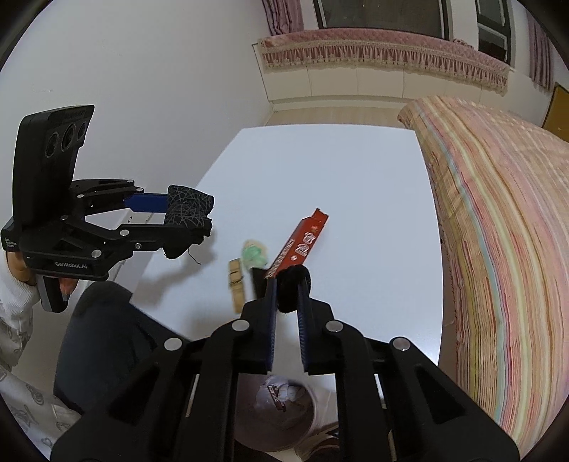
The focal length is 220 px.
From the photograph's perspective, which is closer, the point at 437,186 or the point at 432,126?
the point at 437,186

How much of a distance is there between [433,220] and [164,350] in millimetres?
260

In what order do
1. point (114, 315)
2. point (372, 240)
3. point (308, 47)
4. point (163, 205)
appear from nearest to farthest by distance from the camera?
point (163, 205), point (372, 240), point (114, 315), point (308, 47)

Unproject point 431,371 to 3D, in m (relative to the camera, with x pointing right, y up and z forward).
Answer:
(0.049, -0.047, 0.049)

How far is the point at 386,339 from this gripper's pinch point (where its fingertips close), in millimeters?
101

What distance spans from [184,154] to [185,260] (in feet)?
2.291

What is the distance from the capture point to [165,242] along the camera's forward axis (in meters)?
0.142

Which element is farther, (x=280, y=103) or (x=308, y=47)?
(x=280, y=103)

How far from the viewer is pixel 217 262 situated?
23.6cm

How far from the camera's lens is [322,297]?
18.8 centimetres

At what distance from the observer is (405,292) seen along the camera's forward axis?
0.559 ft

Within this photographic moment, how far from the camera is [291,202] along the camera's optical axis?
0.266 m

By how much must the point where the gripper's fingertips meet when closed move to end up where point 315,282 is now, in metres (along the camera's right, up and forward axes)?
(0.028, -0.012, 0.069)

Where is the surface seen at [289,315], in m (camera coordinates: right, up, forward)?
(0.005, -0.075, 0.184)

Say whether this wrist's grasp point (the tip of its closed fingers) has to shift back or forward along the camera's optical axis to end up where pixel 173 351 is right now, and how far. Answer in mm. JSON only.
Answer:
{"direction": "back", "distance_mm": 68}

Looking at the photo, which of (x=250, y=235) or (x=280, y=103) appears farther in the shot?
(x=280, y=103)

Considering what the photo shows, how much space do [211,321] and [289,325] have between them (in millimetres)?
78

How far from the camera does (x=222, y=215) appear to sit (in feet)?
0.918

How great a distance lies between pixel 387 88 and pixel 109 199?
1692 mm

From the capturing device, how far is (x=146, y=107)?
55.6 cm

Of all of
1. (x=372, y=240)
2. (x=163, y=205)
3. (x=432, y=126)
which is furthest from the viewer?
(x=432, y=126)

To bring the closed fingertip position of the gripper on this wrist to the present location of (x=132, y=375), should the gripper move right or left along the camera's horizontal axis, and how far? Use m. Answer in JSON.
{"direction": "left", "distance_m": 0.051}

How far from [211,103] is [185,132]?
247 mm

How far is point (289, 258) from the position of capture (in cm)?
19.8

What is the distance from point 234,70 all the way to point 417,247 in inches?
52.13

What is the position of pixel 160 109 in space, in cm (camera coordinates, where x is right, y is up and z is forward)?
(-45.1, 44.1, 61.8)

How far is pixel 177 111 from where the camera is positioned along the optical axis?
0.697 metres
